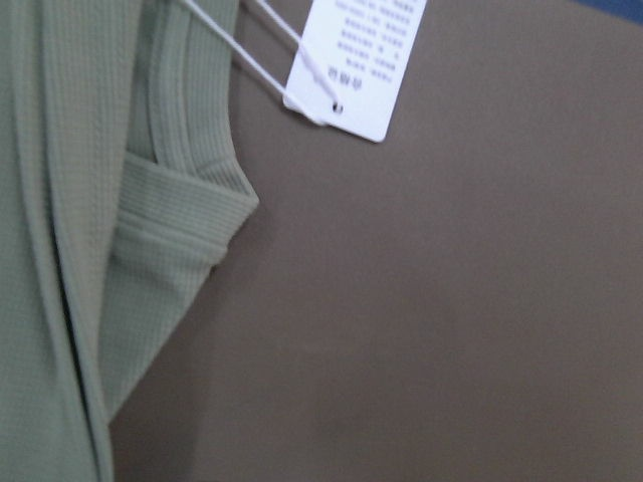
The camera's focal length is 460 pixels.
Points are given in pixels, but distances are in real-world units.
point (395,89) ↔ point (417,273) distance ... 70 millimeters
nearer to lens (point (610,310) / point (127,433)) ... point (127,433)
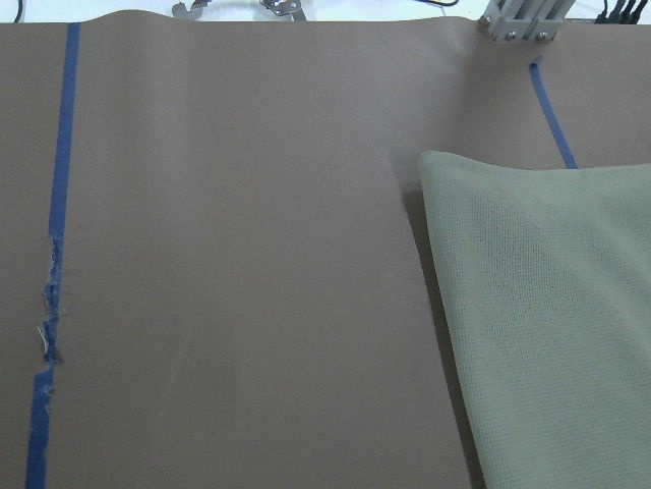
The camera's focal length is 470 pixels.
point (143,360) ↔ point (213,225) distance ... 99 millimeters
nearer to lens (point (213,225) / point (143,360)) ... point (143,360)
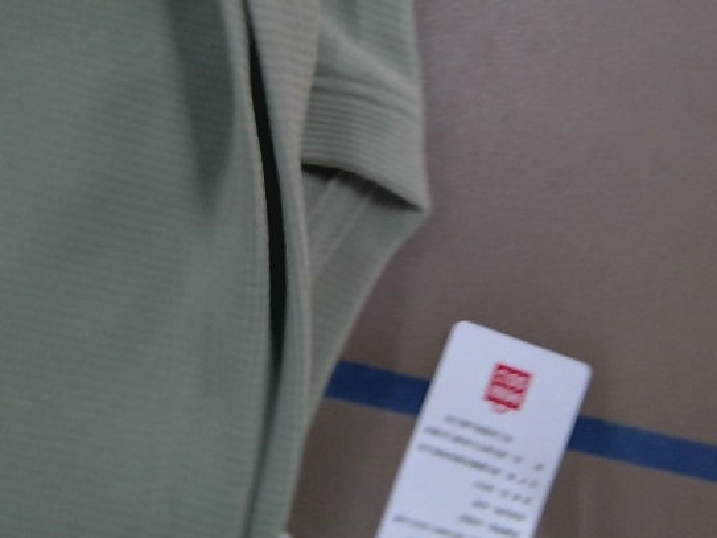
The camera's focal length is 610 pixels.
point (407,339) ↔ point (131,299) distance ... 68 millimeters
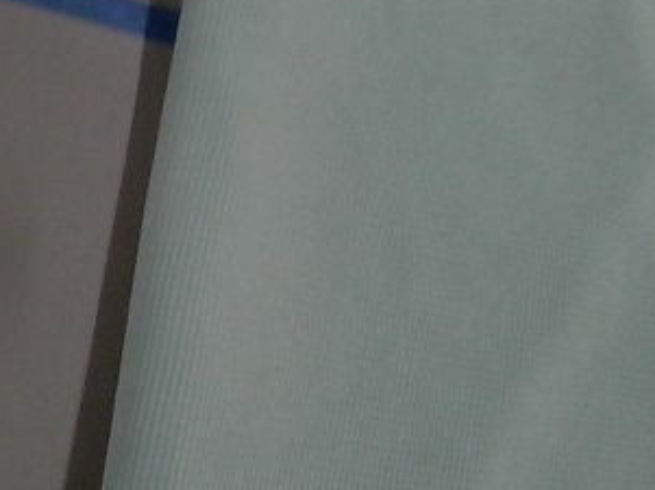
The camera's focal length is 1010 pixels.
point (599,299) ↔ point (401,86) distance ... 81 millimeters
